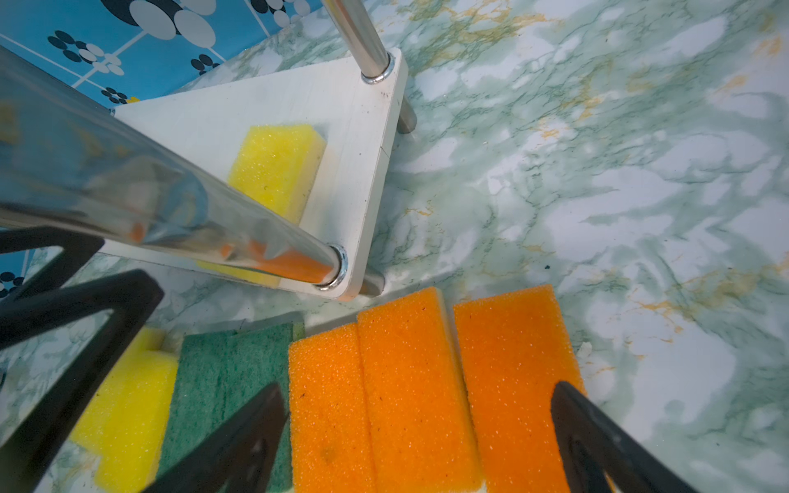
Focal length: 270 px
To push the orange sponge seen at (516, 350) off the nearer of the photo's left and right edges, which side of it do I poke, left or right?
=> Left.
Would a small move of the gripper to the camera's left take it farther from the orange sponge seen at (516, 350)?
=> Yes.
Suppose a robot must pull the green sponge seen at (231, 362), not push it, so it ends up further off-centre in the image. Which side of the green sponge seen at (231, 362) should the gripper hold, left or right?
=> Left.
